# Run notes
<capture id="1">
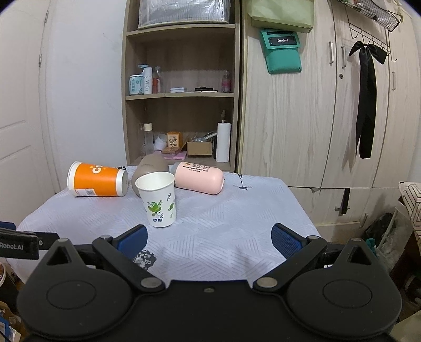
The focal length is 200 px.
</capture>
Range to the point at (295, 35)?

about 51.0 cm

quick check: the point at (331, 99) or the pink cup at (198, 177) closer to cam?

the pink cup at (198, 177)

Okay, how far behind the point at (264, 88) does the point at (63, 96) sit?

about 39.9 cm

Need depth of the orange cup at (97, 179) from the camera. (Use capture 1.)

about 38.8 cm

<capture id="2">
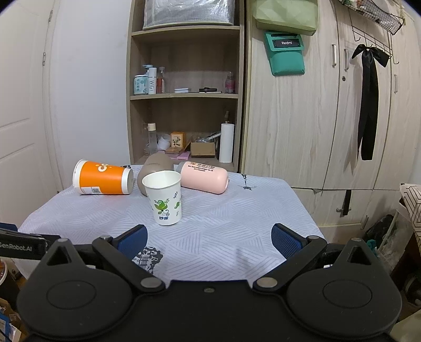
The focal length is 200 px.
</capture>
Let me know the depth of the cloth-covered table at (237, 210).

about 38.9 cm

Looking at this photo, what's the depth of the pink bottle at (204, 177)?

about 44.1 cm

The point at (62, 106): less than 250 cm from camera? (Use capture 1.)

yes

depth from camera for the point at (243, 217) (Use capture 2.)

about 36.9 cm

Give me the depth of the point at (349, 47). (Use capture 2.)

about 52.4 cm

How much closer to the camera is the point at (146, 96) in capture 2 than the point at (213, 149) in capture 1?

20.5 cm

